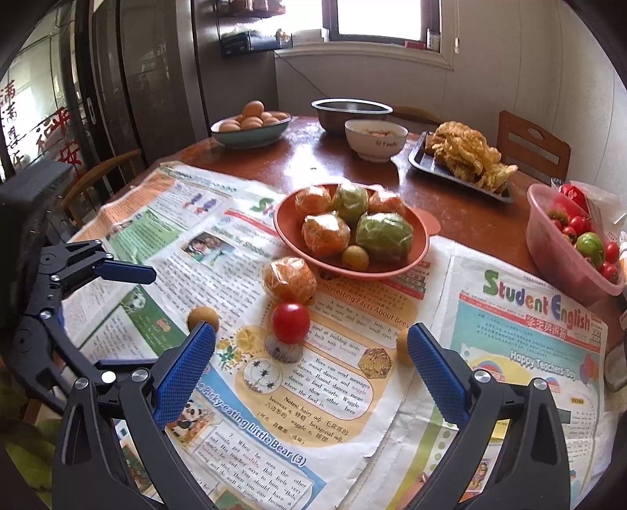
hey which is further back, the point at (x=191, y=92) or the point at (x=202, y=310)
point at (x=191, y=92)
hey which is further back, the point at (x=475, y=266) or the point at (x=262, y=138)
point at (x=262, y=138)
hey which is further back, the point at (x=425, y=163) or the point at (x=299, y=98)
point at (x=299, y=98)
